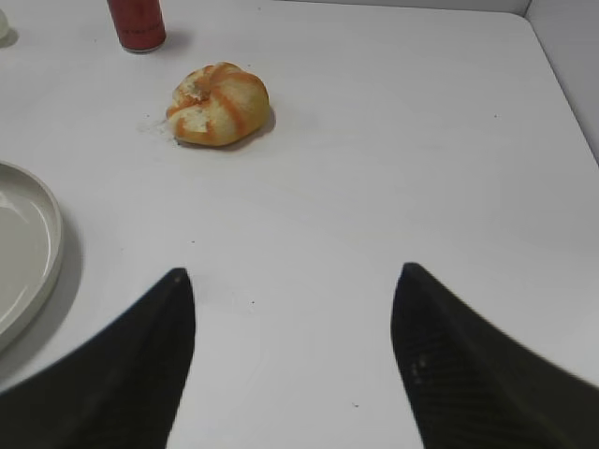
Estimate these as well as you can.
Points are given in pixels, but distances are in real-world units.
What's the as-the-crow-flies distance from the point at (453, 49) to the point at (362, 383)?
=> 402 mm
depth of the point at (453, 49)
=> 537 mm
Report the depth value at the point at (509, 121).
=> 454 mm
